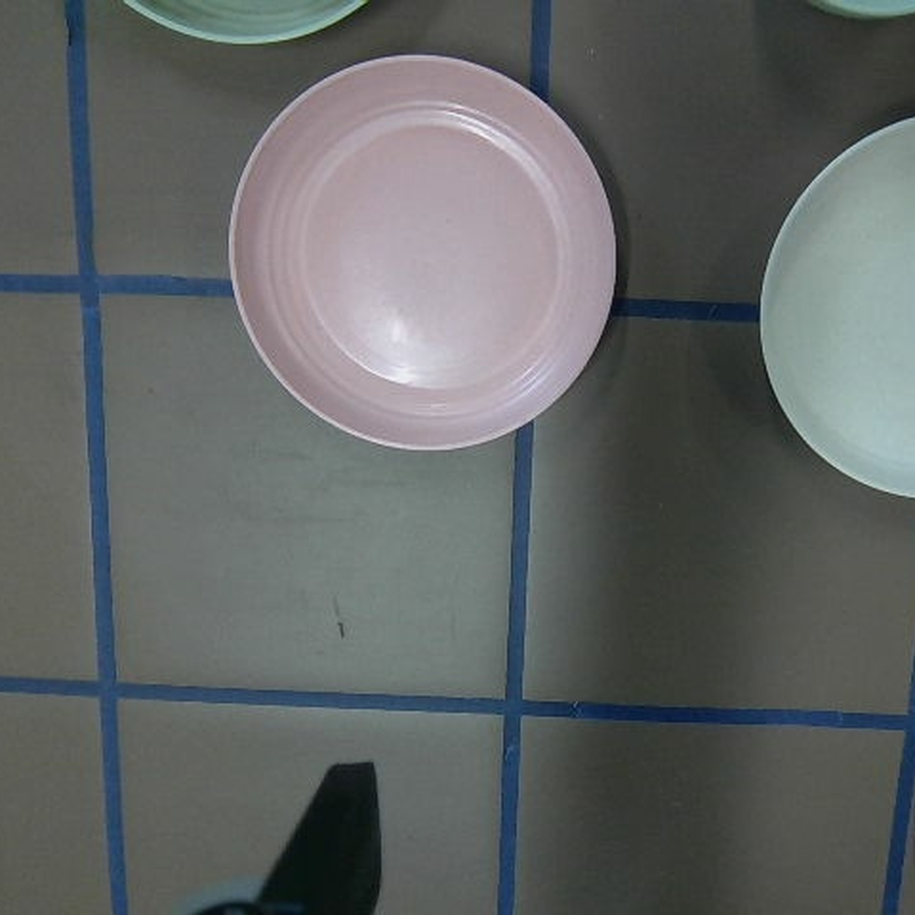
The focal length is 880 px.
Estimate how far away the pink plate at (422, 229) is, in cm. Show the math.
Actual span ≈ 20.0 cm
Edge pixels: (422, 58), (422, 448)
Span in the image = 448 − 58 = 390 px
Distance from the camera = focal length × actual span ÷ span in the image = 880 × 20.0 ÷ 390 = 45.1 cm
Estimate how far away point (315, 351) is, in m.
0.48
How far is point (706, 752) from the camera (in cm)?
53.6
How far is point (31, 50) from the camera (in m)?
0.46
